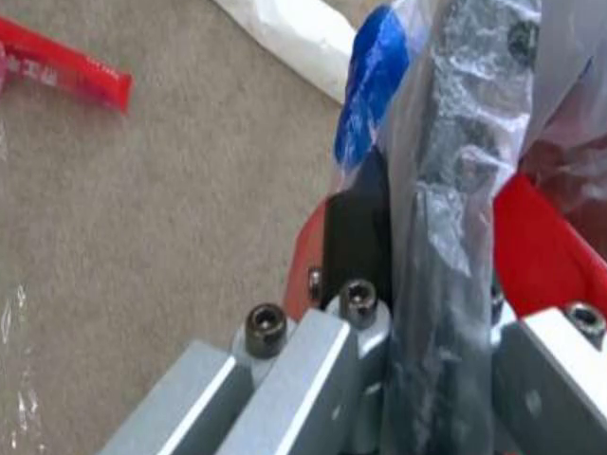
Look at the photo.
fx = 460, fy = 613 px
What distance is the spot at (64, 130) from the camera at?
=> 464 mm.
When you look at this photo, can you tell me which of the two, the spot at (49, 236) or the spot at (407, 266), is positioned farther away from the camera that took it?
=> The spot at (49, 236).
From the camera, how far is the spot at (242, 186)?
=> 542 mm.
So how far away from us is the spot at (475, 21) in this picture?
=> 100 mm.
